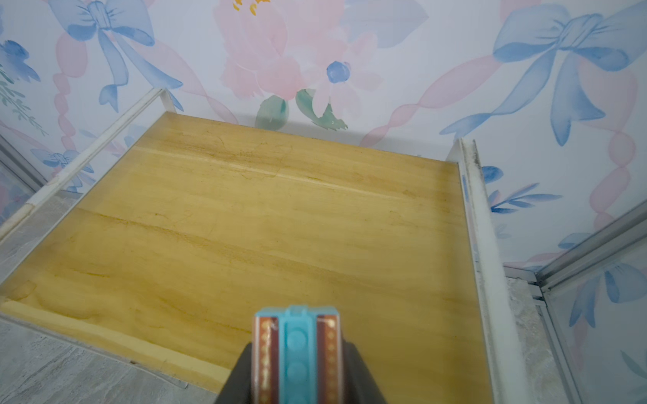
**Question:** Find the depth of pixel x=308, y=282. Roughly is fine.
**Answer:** Somewhere near 16 centimetres.

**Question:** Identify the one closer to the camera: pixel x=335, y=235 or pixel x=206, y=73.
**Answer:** Closer: pixel x=335, y=235

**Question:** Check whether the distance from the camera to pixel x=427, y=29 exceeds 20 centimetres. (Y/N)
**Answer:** Y

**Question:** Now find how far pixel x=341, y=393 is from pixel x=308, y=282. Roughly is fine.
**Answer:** It's about 9 centimetres.

